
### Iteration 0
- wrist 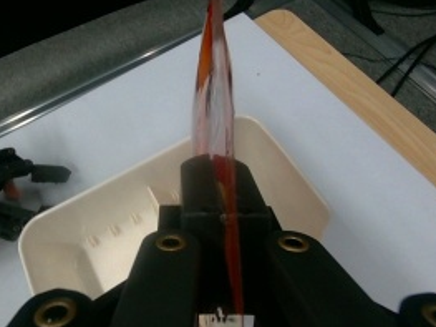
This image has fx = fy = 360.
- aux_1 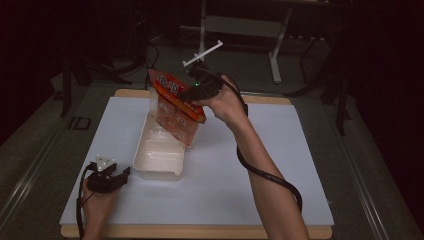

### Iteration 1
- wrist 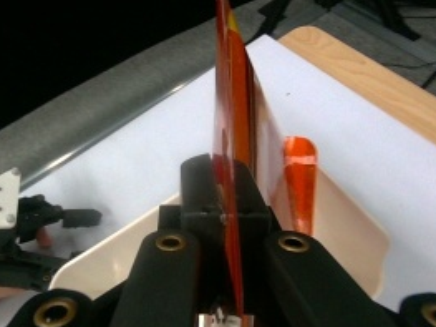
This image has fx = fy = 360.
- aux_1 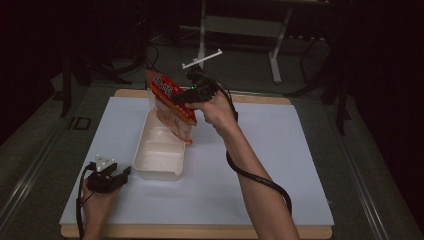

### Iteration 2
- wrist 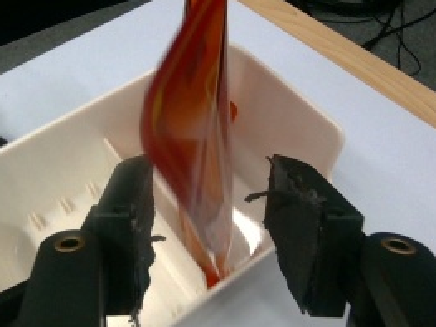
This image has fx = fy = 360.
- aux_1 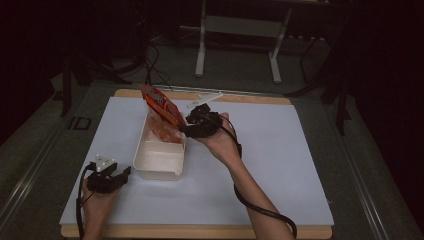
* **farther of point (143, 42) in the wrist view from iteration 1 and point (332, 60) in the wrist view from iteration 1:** point (143, 42) in the wrist view from iteration 1
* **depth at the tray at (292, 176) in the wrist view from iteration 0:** 32.1 cm
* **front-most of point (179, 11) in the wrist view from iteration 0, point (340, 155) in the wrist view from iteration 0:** point (340, 155) in the wrist view from iteration 0
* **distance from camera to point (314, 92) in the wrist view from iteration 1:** 45.3 cm
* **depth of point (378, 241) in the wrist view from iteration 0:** 37.6 cm
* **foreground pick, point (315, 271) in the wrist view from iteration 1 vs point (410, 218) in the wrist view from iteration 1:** point (315, 271) in the wrist view from iteration 1
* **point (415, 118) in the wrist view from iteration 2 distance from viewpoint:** 36.5 cm
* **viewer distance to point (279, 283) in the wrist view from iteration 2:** 27.0 cm
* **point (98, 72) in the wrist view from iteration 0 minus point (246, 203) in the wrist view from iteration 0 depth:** 125.0 cm
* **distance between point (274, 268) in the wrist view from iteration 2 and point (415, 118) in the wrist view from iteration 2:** 20.8 cm
